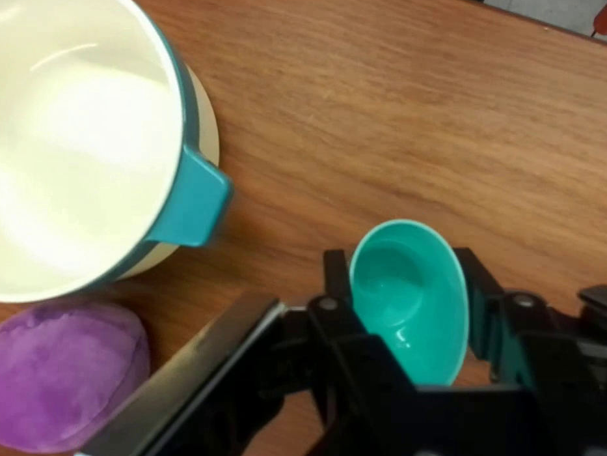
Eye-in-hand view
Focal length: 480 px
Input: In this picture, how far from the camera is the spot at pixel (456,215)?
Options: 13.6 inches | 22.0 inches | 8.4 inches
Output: 8.4 inches
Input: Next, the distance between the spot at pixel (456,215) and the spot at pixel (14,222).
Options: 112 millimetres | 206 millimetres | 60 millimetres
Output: 206 millimetres
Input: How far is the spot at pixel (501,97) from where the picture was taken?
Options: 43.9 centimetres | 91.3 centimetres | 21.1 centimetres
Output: 21.1 centimetres
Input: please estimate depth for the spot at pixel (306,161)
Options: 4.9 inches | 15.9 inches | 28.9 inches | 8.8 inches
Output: 8.8 inches
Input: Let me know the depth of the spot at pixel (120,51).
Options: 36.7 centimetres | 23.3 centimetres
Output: 23.3 centimetres
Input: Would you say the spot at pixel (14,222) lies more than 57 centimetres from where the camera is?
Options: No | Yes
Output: No
